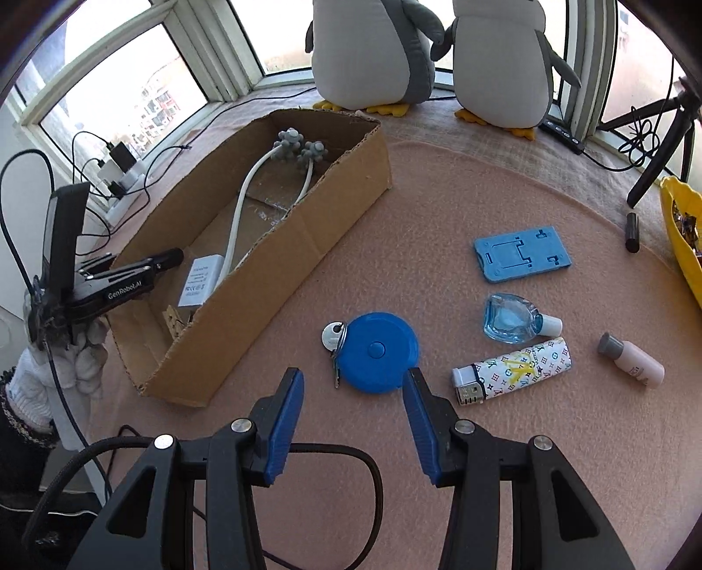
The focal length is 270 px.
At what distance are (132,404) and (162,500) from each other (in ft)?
0.806

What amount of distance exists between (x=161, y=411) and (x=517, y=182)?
1.293 feet

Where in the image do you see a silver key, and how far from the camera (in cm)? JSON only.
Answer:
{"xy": [332, 336], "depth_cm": 17.7}

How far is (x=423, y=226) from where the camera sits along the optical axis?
20.4cm

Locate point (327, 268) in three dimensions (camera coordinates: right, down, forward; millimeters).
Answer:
(-19, -28, 207)

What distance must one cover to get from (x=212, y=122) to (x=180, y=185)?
15.19 inches

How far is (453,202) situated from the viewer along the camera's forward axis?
208mm

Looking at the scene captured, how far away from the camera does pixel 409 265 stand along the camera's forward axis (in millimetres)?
193

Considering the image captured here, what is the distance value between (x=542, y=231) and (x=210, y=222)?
1.078 feet

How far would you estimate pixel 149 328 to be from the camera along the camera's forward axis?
0.678 ft

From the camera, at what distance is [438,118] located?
0.273m

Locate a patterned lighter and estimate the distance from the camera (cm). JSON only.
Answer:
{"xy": [513, 371], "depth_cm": 13.8}

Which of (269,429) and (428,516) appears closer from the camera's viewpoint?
(269,429)

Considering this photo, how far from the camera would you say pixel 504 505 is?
112mm

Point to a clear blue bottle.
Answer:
(511,318)

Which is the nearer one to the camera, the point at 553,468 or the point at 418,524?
the point at 553,468

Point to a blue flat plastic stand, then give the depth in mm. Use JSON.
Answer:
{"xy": [522, 254], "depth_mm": 170}

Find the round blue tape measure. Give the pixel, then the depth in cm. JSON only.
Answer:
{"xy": [377, 353], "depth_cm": 15.9}

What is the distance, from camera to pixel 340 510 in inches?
5.29

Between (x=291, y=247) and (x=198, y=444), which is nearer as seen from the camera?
(x=198, y=444)

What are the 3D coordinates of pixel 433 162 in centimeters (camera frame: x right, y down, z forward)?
(8.0, -14.1, 23.3)

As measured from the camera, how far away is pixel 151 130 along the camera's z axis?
40.6 cm
